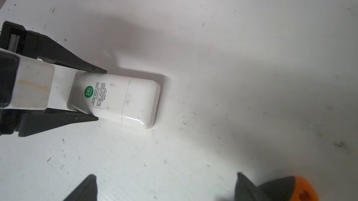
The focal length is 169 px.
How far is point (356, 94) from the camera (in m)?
0.14
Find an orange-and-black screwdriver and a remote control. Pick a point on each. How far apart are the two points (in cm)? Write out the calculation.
Orange-and-black screwdriver: at (291, 194), depth ~ 12.3 cm
Remote control: at (119, 97), depth ~ 20.2 cm
Gap across the image ~ 16.0 cm
Depth gap = 20.2 - 12.3 = 7.9 cm
Distance = sqrt(gap across the image**2 + depth gap**2) = sqrt(16.0**2 + 7.9**2) = 17.8 cm
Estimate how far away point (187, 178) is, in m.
0.17
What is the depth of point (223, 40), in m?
0.20
